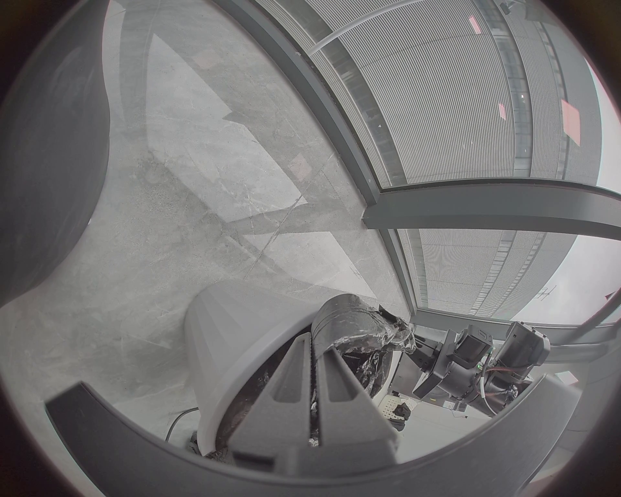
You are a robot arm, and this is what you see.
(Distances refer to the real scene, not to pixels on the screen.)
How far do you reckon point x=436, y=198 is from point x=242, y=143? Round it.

~61 cm

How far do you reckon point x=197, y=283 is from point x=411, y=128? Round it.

~69 cm

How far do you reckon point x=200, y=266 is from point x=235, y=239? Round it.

~8 cm

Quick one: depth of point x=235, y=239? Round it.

~30 cm

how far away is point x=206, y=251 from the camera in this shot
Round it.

~27 cm

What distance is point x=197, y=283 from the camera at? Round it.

~26 cm

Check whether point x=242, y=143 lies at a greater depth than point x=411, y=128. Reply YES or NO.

NO

